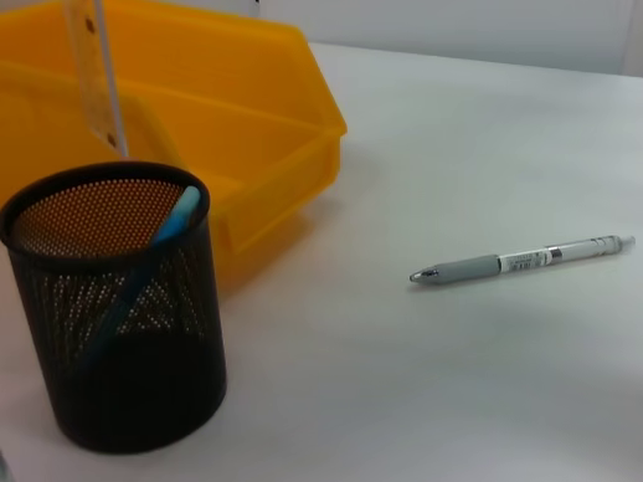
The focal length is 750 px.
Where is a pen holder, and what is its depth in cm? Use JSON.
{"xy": [118, 312], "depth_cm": 30.2}
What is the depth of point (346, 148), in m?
0.615
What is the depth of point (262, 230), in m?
0.442
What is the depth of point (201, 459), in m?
0.335
